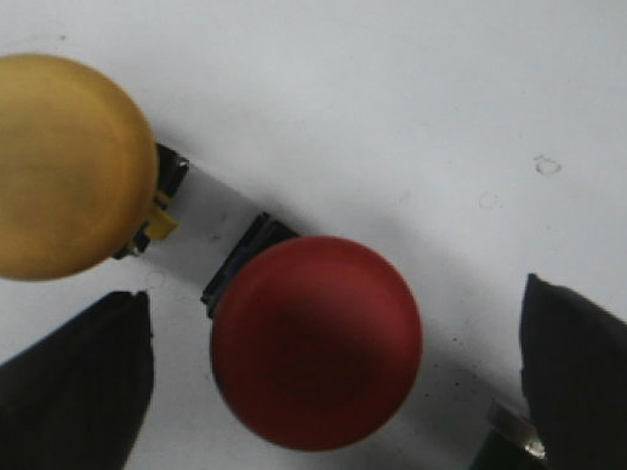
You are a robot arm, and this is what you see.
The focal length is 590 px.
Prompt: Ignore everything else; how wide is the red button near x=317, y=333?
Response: 4 cm wide.

